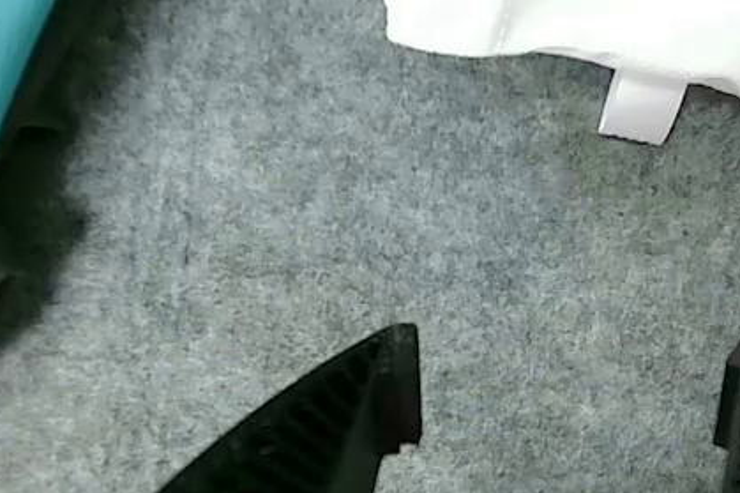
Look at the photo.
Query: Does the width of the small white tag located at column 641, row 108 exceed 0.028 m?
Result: no
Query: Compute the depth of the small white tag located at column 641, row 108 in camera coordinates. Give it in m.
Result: 0.170 m from the camera.
